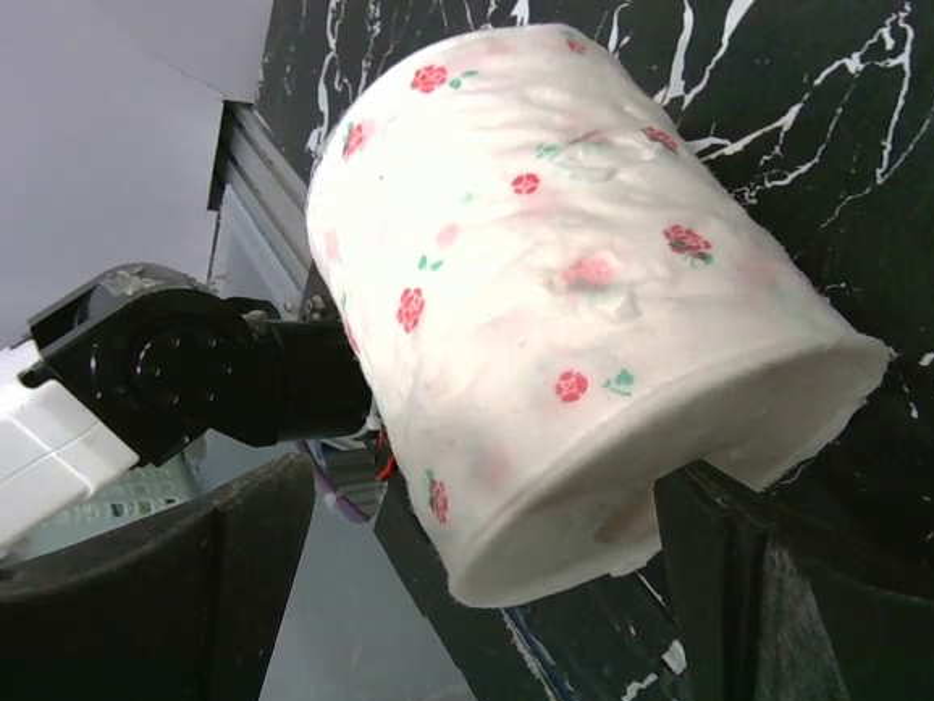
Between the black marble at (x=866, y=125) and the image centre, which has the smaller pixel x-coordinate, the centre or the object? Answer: the centre
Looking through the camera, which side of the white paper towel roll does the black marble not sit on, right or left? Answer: left
